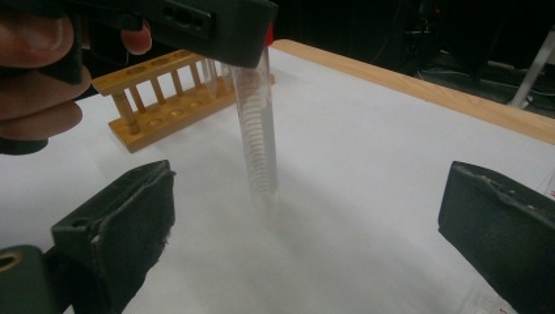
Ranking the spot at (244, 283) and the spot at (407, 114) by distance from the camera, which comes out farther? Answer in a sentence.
For the spot at (244, 283) versus the spot at (407, 114), the deeper object is the spot at (407, 114).
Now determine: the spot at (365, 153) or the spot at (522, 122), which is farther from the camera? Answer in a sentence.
Of the spot at (365, 153) and the spot at (522, 122), the camera is farther from the spot at (522, 122).
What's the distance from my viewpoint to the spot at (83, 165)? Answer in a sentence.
From the viewpoint of this photo, the spot at (83, 165) is 330mm away.
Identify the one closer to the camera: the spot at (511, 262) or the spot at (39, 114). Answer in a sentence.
Weighing the spot at (511, 262) against the spot at (39, 114) for camera distance, the nearer is the spot at (511, 262).
